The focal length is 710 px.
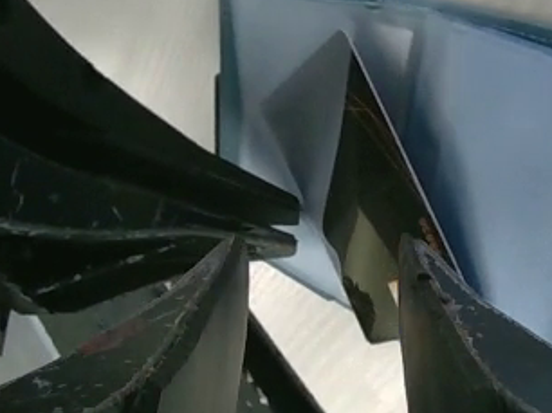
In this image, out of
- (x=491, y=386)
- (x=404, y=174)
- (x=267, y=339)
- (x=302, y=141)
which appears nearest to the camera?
(x=491, y=386)

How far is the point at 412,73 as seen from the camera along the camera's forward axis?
0.617 feet

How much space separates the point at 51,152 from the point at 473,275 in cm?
11.6

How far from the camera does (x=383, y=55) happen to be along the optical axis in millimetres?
194

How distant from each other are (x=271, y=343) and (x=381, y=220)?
92 mm

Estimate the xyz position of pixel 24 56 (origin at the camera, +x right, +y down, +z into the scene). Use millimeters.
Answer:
(-59, -35, 170)

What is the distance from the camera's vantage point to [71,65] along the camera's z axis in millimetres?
183

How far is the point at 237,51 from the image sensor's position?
0.239 m

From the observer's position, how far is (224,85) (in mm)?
246

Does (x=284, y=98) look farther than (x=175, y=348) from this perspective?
Yes

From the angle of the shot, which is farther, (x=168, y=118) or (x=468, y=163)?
(x=168, y=118)

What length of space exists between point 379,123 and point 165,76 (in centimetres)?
12.0

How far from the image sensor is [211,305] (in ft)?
0.350

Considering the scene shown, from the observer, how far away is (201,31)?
25.9cm

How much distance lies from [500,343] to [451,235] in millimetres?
101

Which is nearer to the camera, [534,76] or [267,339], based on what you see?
[534,76]

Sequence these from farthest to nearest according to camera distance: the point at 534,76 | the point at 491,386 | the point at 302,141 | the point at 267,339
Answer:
the point at 267,339 > the point at 302,141 > the point at 534,76 > the point at 491,386

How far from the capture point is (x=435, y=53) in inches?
7.13

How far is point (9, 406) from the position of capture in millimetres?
71

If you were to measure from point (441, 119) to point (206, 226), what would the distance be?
0.072 metres

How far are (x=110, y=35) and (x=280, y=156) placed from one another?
0.114 metres

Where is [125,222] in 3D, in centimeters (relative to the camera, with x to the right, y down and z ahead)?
(-3.8, 0.4, 18.7)

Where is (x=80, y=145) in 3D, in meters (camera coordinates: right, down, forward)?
(-0.052, -0.017, 0.193)
